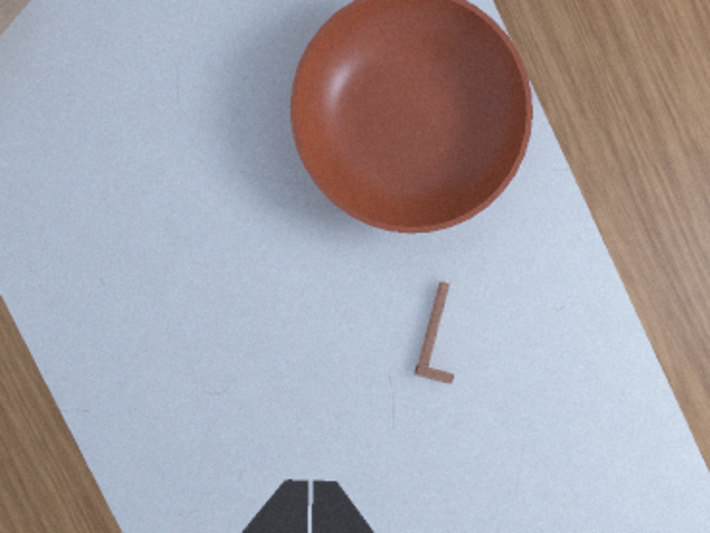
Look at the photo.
* **the hex key at column 431, row 337 depth value:** 339 mm
* **the bowl at column 410, row 110 depth from viewpoint:** 343 mm
* **distance camera to the surface at column 108, row 360:** 324 mm
* **camera range to the surface at column 274, row 89:** 340 mm
* **depth at the surface at column 470, row 6:** 326 mm
* **the surface at column 709, row 6 distance from lens:** 368 mm
* **camera-to-surface at column 703, row 268 distance:** 362 mm
* **line length the surface at column 108, row 360 to the hex key at column 431, row 337:** 163 mm
